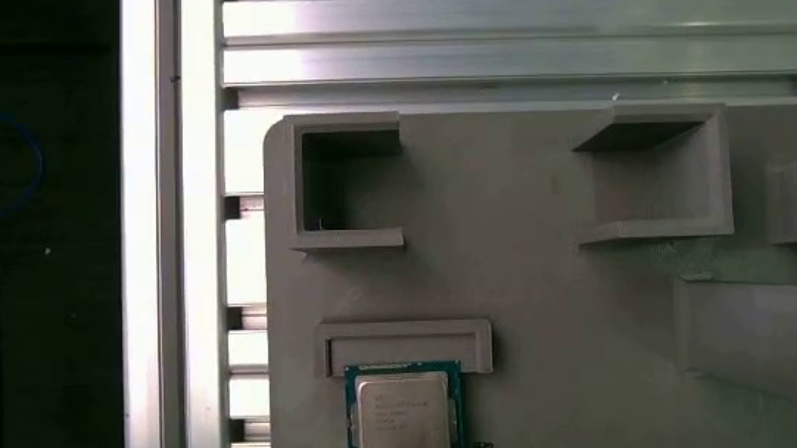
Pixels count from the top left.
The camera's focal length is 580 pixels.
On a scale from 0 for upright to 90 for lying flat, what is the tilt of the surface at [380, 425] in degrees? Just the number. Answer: 89
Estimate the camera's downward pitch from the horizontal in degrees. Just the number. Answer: 86
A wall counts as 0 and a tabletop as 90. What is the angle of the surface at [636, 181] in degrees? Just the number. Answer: 89
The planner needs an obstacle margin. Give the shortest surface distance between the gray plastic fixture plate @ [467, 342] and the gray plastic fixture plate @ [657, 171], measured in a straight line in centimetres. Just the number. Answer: 4
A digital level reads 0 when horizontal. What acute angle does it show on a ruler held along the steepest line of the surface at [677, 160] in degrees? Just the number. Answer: 88
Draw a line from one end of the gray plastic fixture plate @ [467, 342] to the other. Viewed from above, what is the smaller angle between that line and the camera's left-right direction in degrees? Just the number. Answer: 1
